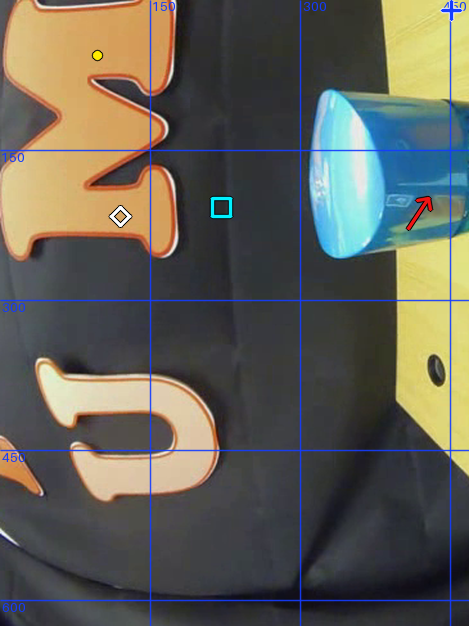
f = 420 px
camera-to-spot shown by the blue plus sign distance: 347 millimeters
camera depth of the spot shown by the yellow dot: 475 millimeters
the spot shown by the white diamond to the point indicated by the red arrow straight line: 545 millimeters
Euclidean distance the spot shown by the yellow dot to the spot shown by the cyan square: 305 millimeters
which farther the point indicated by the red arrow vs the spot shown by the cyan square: the spot shown by the cyan square
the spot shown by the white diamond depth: 557 millimeters
